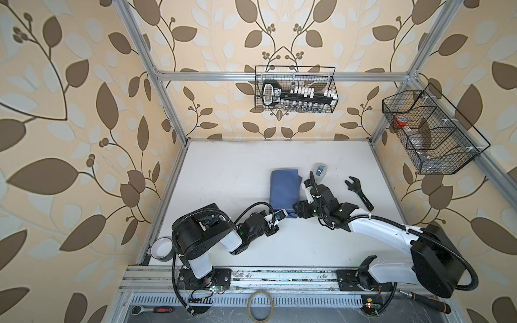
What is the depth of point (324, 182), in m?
1.04
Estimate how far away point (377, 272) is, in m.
0.63
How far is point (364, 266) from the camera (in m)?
0.66
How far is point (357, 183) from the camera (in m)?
1.02
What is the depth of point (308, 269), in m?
0.79
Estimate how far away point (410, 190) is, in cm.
96.3
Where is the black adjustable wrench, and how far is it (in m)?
(355, 186), 1.007 m
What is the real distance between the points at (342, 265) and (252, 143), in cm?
77.8
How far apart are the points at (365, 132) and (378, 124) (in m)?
0.08
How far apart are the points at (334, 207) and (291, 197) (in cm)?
26.2
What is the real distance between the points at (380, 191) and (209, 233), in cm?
87.3
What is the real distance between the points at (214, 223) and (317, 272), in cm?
49.6
